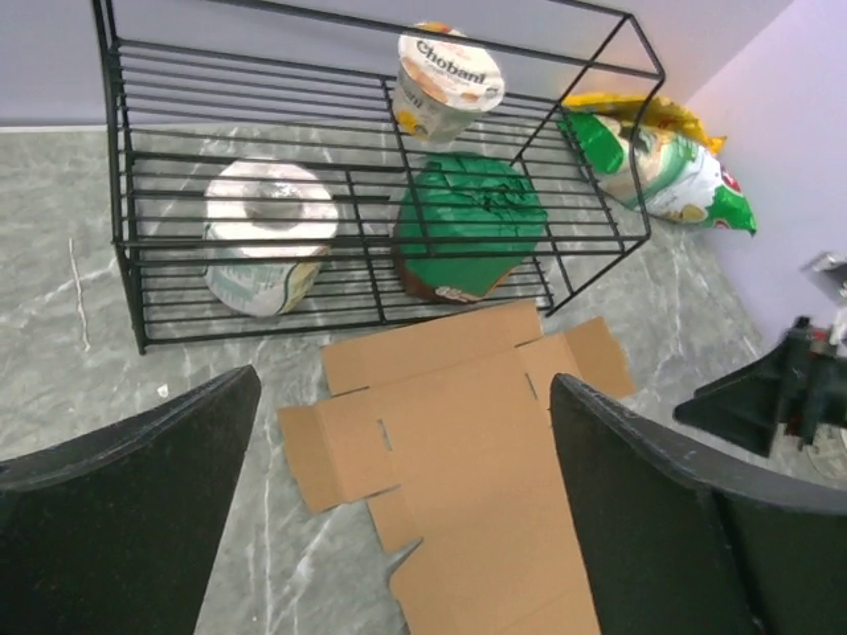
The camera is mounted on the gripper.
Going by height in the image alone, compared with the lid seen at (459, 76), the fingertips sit lower.
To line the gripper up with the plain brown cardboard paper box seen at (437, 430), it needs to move 1.9 cm right.
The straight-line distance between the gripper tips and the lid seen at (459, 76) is 34.7 cm.
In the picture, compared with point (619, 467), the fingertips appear higher.
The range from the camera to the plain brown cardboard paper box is 49.7 cm.
